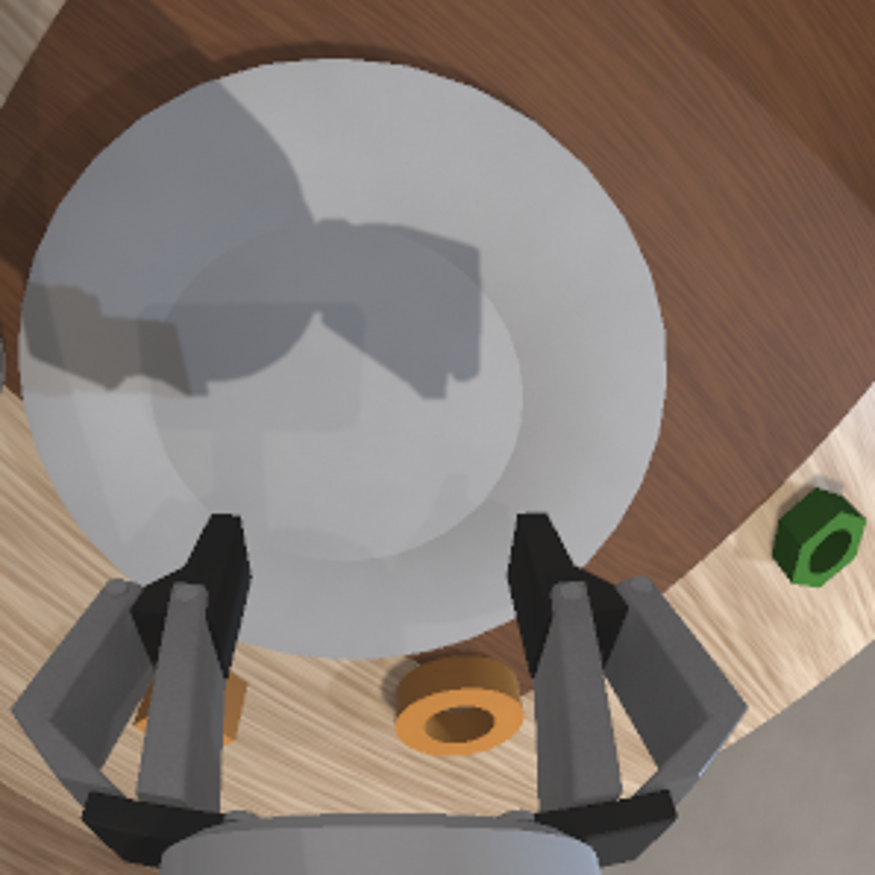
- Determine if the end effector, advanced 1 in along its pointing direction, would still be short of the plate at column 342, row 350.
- yes
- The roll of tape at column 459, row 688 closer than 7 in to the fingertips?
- yes
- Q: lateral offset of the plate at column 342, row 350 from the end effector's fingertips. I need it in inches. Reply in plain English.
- The lateral move that lines the hand up with the plate at column 342, row 350 is 0.4 in left.
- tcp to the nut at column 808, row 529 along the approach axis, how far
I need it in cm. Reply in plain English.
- Looking down the gripper's axis, the fingertips are behind the nut at column 808, row 529 by 4.3 cm.
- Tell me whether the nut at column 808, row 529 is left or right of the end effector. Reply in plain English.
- Relative to the end effector, the nut at column 808, row 529 falls on the right.
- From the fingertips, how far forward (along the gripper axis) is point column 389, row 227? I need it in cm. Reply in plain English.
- Point column 389, row 227 lies ahead of the gripper tips, along the gripper axis, by 6.3 cm.
